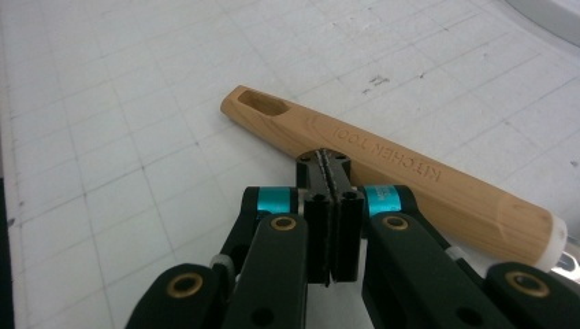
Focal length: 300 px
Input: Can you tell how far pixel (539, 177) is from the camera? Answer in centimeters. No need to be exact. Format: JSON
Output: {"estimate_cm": 11}
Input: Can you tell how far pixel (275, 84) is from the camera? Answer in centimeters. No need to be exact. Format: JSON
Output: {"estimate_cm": 14}
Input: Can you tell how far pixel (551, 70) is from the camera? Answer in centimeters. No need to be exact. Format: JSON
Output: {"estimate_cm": 14}
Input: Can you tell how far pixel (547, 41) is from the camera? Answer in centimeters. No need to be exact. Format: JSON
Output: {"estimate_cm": 15}
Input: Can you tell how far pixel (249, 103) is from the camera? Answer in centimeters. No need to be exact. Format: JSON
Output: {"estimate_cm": 13}
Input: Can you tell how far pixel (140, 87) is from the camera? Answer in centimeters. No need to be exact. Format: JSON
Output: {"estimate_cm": 14}
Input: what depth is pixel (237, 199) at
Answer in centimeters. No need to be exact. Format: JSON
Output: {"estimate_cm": 11}
